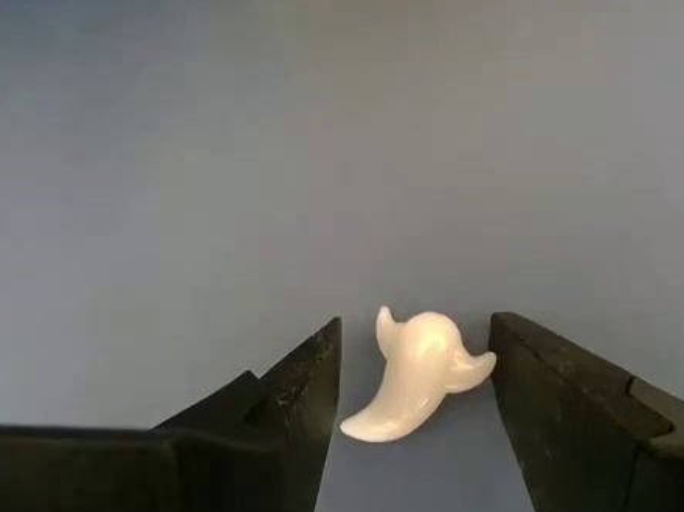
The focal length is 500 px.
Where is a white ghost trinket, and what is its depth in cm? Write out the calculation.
Pixel: (414, 380)
Endpoints: (404, 437), (444, 315)
Span in pixels = √((444 - 404)² + (437 - 315)²) = 128 px
True span ≈ 2.5 cm
Depth = focal length · true span / span in pixels = 500 · 2.5 / 128 = 9.8 cm
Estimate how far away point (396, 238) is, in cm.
11.1
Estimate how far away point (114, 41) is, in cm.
13.0
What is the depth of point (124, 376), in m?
0.113
